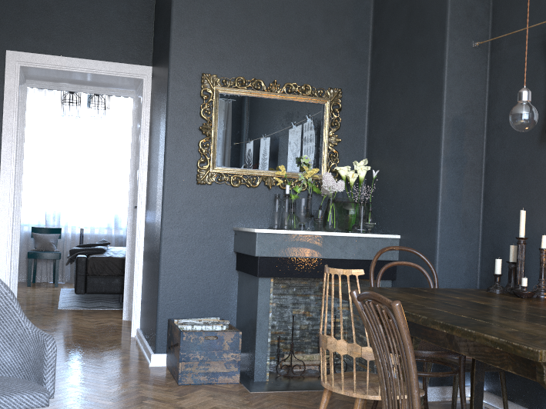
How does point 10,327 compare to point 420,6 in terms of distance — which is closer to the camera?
point 10,327

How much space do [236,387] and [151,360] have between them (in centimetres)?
78

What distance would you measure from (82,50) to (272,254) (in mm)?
2607

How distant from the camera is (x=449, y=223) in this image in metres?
4.07

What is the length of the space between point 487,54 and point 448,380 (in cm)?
200

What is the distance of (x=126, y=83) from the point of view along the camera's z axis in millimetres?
6320

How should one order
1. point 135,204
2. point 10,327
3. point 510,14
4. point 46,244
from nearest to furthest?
point 10,327, point 510,14, point 135,204, point 46,244

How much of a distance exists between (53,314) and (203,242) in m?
2.76

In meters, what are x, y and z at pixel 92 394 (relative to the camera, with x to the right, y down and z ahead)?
(-1.02, 1.07, 3.85)

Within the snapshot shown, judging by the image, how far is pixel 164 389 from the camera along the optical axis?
402cm

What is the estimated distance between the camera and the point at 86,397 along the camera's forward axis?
3778 millimetres

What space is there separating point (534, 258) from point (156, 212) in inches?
103

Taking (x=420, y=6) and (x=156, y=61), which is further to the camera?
(x=156, y=61)

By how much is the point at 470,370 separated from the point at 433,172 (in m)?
1.21

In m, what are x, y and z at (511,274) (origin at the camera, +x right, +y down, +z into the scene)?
(1.19, 0.35, 3.37)

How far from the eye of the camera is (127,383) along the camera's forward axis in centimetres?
413

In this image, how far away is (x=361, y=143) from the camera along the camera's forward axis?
16.8 ft

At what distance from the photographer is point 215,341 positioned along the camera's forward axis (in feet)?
13.7

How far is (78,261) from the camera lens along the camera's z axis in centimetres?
729

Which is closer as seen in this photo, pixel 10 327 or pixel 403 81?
pixel 10 327

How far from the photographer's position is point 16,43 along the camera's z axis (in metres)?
5.52

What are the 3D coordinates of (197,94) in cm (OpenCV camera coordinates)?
(-52, -77, 477)

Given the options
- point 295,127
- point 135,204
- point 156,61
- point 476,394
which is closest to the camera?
point 476,394
